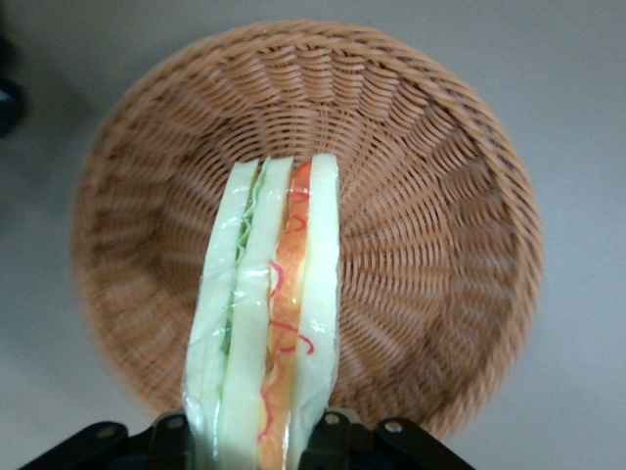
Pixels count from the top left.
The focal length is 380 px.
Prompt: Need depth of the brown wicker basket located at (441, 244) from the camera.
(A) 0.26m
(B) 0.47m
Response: A

